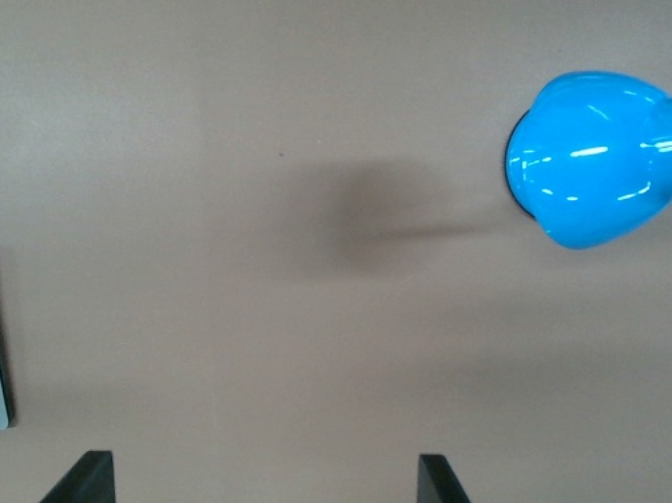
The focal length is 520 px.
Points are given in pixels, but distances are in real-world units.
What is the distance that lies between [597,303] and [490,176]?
7.64 inches

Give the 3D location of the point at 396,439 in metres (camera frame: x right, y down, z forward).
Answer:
(0.070, 0.222, 0.603)

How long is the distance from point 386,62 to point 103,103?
299 millimetres

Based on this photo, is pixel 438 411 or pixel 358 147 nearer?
pixel 358 147

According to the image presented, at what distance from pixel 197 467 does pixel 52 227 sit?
1.045 feet

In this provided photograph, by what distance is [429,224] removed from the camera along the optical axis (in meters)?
0.578

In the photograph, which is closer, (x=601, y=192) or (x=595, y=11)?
(x=601, y=192)

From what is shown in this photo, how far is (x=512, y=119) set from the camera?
0.572 meters

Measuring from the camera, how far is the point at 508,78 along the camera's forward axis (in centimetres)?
56.6

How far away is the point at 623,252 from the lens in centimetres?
60.0

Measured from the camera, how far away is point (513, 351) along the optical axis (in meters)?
0.602

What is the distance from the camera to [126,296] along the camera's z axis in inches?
21.90

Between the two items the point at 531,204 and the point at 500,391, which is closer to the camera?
the point at 531,204

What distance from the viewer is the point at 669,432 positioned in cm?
63.0

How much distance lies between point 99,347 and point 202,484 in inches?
7.97

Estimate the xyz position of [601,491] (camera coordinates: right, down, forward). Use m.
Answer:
(0.324, 0.294, 0.632)

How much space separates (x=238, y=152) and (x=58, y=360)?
0.310 meters

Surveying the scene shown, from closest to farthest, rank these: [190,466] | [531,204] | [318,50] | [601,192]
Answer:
[601,192] → [531,204] → [318,50] → [190,466]

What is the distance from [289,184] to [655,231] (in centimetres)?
41.3

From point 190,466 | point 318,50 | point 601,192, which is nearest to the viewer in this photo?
point 601,192

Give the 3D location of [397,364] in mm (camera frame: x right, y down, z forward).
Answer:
(70, 131, 592)

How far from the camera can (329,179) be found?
563 millimetres

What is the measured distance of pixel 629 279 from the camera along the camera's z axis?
1.981 ft
